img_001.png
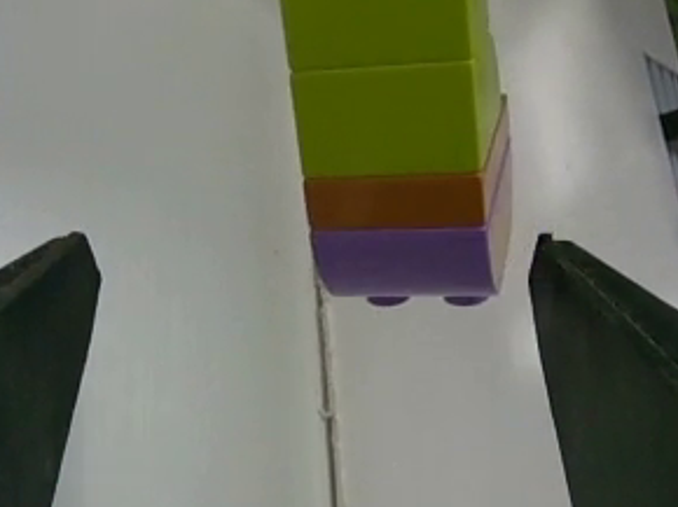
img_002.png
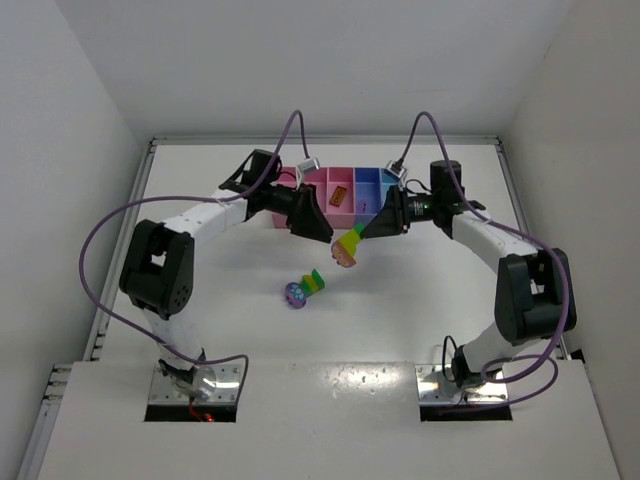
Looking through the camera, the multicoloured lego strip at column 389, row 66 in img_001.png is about 151 millimetres away.
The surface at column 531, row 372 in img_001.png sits 582 millimetres from the camera.
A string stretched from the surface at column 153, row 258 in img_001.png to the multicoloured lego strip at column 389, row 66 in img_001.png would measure 254 millimetres.
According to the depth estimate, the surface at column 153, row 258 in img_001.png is 388 millimetres from the camera.
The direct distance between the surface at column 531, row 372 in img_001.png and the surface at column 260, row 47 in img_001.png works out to 266 millimetres.
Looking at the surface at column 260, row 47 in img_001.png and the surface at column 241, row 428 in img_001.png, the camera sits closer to the surface at column 241, row 428 in img_001.png.
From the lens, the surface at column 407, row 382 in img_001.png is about 490 millimetres away.
